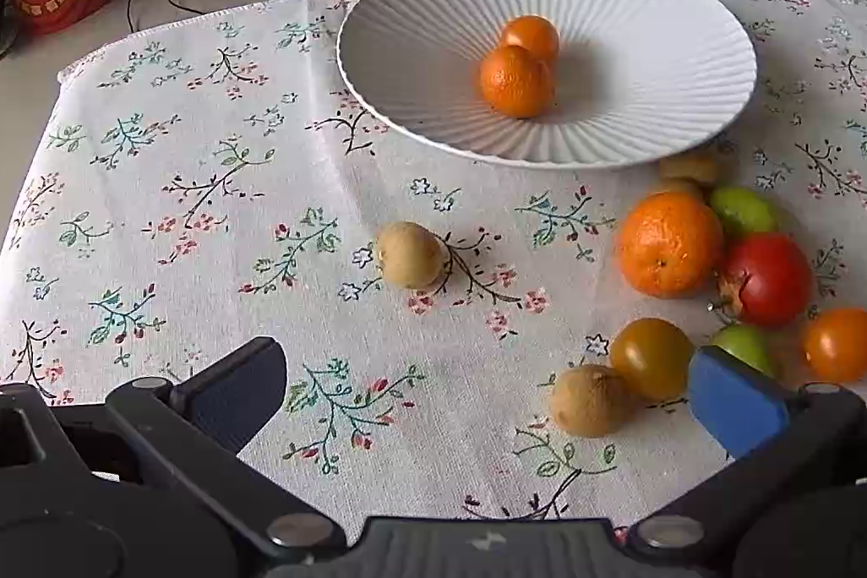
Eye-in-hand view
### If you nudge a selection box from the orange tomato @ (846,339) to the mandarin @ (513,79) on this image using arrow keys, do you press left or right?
left

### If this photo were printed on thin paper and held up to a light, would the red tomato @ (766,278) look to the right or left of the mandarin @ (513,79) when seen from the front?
right

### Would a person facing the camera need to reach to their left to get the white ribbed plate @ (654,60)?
yes

